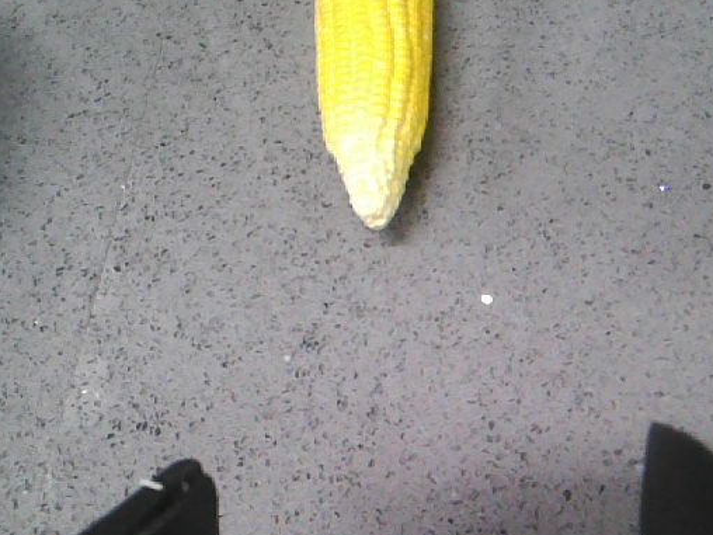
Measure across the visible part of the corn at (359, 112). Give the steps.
Physical size ≈ 4.1 cm
Opposite edges: (320, 112), (427, 112)
Size in the image = 427 - 320 = 107 px
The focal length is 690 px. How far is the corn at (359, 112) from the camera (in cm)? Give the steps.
Depth = focal length · physical size / size in the image = 690 · 4.1 / 107 = 26.4 cm
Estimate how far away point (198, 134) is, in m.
0.300
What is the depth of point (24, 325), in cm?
26.1
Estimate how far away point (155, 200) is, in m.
0.285
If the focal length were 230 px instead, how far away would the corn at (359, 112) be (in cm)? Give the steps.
Depth = focal length · physical size / size in the image = 230 · 4.1 / 107 = 8.8 cm
